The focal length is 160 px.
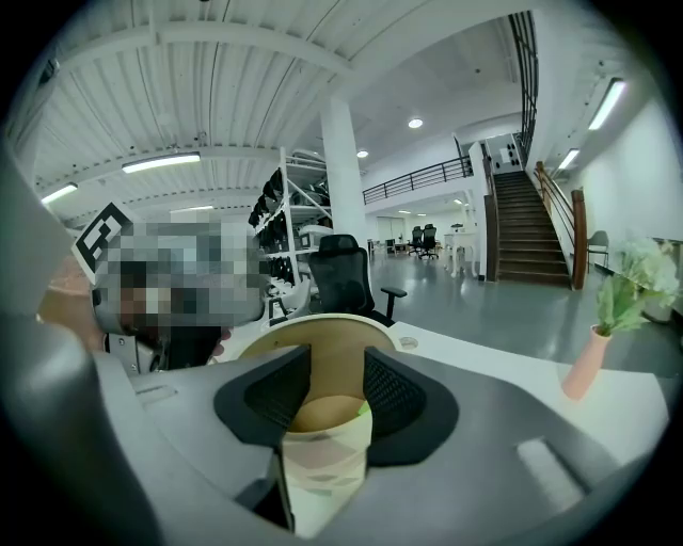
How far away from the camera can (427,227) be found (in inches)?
177.72

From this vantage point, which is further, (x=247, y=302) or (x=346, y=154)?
(x=346, y=154)

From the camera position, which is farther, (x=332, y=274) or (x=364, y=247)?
(x=364, y=247)

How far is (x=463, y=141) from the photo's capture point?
3.805 m

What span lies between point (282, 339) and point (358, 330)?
108mm

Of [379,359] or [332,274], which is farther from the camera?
[332,274]

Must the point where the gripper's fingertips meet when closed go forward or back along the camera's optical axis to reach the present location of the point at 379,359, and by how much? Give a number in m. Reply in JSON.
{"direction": "back", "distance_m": 0.021}

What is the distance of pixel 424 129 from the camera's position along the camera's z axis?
4.043m

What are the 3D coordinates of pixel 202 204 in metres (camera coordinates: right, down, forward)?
(-3.770, -1.767, 3.482)

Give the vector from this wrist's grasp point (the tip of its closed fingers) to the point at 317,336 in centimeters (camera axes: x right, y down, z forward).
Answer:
(-2.6, 4.9, 12.3)

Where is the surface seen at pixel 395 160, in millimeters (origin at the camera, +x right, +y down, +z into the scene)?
(2192, -4212, 5430)

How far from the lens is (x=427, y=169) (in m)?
4.711

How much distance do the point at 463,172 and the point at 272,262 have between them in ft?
20.578

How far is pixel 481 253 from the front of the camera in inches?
74.63

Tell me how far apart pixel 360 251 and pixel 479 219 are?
209.2 centimetres

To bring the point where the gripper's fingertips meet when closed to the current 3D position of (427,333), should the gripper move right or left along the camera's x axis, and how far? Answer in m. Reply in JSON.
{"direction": "right", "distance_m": 0.266}

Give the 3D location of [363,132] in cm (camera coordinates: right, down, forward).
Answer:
(78.8, -442.1, 432.0)

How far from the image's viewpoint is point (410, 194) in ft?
17.237

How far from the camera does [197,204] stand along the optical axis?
133.01 inches

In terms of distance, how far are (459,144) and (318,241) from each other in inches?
252.48

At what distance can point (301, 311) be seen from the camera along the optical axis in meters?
1.026

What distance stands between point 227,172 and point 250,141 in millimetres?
1261

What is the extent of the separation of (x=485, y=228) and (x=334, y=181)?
2.182 meters

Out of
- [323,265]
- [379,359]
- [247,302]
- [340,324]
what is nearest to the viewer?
[379,359]

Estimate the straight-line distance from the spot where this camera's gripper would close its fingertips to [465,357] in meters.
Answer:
0.382

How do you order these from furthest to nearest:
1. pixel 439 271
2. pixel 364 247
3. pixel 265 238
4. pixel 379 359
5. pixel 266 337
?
pixel 439 271, pixel 265 238, pixel 364 247, pixel 266 337, pixel 379 359

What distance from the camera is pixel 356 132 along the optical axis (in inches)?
169.31
